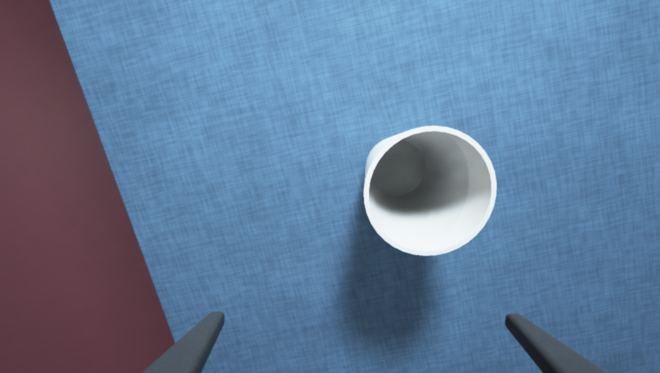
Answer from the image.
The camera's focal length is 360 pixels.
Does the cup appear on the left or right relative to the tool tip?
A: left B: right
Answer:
B: right
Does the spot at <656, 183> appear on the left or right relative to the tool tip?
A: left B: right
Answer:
B: right
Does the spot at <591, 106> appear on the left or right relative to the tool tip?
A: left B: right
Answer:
B: right
